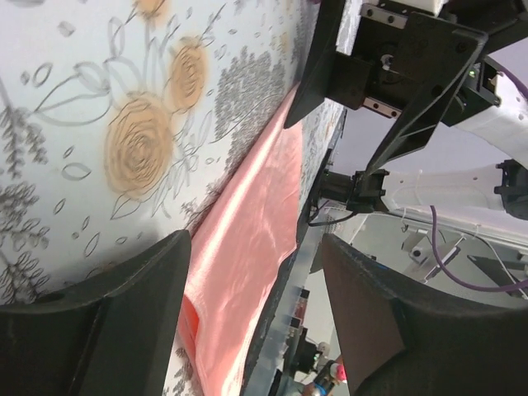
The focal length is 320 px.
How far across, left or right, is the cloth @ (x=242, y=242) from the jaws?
Left 0.011 metres.
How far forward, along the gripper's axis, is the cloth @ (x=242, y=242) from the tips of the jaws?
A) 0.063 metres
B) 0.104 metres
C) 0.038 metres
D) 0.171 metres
A
